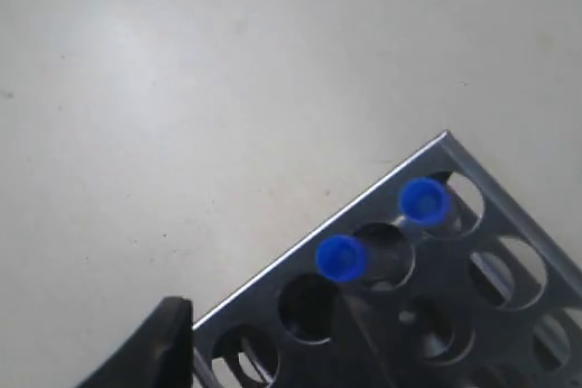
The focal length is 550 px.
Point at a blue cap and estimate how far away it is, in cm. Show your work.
Pixel: (340, 253)
Edge pixels: (316, 259), (366, 259)
Apparent size = 366 - 316 = 50 px
True size ~ 1.2 cm
Distance from the camera = focal length * true size / apparent size = 550 * 1.2 / 50 = 13.2 cm
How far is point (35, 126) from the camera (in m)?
0.301
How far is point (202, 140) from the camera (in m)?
0.280
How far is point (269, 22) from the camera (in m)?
0.287
